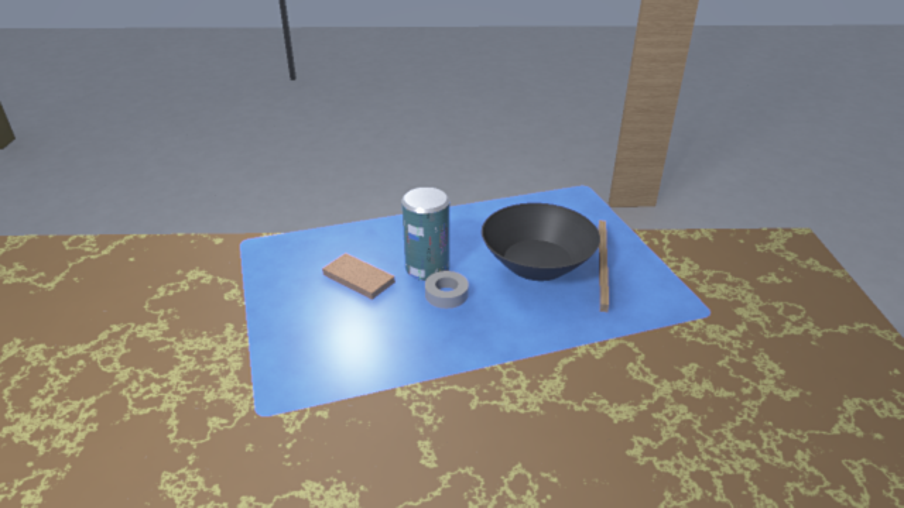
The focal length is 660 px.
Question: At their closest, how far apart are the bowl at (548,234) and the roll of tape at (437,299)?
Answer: Approximately 2.0 in.

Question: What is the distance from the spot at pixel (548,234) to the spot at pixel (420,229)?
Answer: Approximately 9.1 in.

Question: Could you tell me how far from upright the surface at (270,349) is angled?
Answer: Approximately 90 degrees.

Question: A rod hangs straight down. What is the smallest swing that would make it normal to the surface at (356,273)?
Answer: Approximately 0 degrees.

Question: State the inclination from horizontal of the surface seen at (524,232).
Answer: Approximately 49 degrees.

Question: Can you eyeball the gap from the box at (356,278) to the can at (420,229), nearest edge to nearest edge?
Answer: Approximately 0.9 in.

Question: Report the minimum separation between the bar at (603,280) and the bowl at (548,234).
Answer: Approximately 1.0 in.

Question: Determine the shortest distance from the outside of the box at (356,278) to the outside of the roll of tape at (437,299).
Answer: Approximately 1.9 in.

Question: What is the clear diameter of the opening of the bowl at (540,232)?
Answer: Approximately 6.6 in.

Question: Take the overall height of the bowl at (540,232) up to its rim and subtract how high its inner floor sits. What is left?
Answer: Approximately 1.8 in.

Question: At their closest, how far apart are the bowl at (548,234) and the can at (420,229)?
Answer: Approximately 1.8 in.

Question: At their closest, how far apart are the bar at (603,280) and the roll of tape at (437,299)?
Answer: Approximately 7.1 in.

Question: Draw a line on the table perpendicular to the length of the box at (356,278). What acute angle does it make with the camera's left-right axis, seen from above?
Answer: Approximately 54 degrees.

